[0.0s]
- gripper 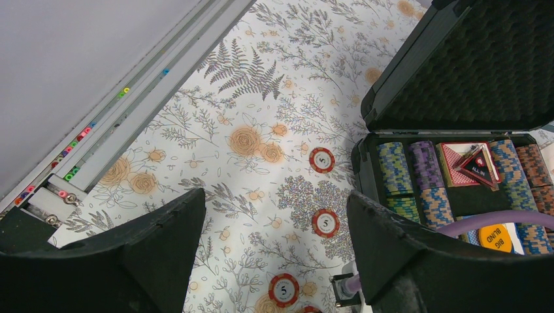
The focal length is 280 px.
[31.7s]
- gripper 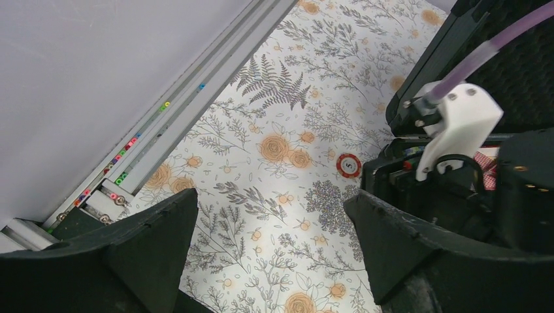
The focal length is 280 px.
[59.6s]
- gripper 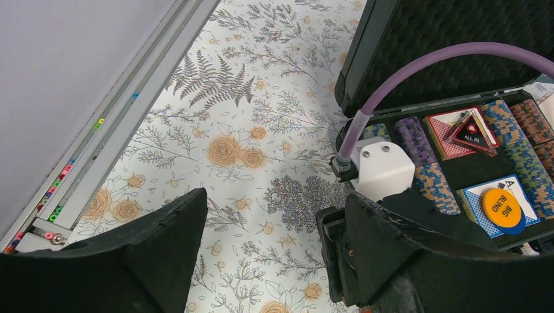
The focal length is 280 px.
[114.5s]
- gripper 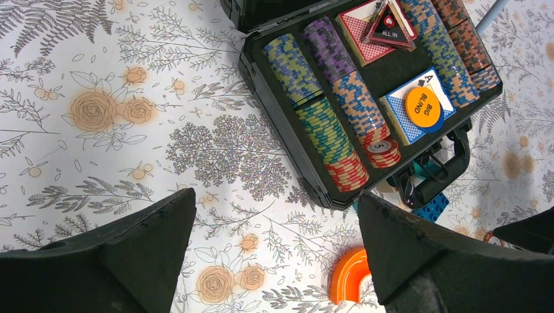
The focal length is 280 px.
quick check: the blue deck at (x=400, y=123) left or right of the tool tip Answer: right
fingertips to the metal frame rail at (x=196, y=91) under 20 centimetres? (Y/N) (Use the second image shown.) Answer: N
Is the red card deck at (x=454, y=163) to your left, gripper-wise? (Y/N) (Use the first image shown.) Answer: N
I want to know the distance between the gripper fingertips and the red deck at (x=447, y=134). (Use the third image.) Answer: 33.5 centimetres
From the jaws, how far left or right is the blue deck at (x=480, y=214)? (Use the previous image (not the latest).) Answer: 25.2 centimetres to the right
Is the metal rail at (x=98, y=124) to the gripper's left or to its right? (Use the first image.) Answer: left
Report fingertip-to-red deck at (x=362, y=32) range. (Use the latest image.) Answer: 26.1 centimetres
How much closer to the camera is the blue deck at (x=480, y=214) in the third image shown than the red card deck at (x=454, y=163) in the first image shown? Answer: 5.9 centimetres
